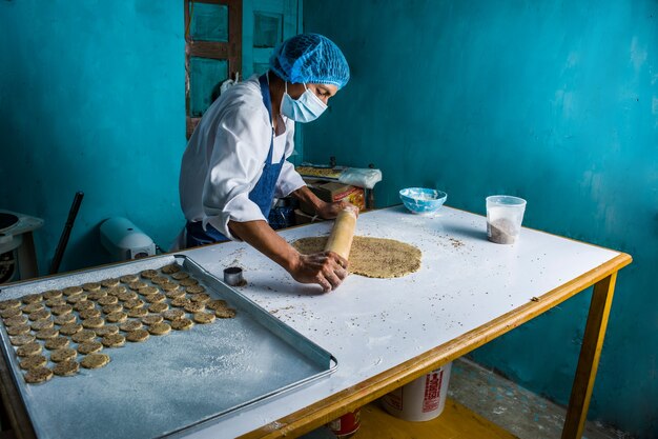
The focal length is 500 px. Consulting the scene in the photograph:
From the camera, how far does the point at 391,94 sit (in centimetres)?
385

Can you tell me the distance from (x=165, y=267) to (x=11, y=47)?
194 cm

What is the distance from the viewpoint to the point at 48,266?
3.17 metres

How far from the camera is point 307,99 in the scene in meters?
2.01

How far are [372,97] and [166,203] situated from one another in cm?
179

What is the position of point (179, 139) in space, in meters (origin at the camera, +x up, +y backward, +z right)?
(0.56, -3.53, -1.06)

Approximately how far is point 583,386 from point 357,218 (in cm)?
125

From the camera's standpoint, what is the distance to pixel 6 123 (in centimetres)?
289

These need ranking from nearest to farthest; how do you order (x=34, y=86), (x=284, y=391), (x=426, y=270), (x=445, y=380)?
(x=284, y=391), (x=426, y=270), (x=445, y=380), (x=34, y=86)

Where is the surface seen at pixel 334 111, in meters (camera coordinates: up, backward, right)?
(0.94, -4.36, 0.05)

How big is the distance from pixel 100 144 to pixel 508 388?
3048 millimetres

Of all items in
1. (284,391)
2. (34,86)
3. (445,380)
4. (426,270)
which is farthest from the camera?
(34,86)

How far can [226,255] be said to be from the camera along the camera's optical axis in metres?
1.94

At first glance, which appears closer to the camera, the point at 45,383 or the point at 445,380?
the point at 45,383

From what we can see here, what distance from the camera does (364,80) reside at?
4051mm

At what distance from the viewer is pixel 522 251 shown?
2.08 metres

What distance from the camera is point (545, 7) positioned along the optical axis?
280 centimetres

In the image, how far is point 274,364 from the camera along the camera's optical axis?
1.23 meters

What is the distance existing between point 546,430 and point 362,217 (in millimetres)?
1620

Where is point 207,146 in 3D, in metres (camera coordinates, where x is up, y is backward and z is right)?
(0.28, -1.95, -0.47)

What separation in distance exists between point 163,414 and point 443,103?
116 inches

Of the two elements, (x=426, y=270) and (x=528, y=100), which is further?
(x=528, y=100)

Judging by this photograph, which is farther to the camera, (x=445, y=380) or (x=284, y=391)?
(x=445, y=380)
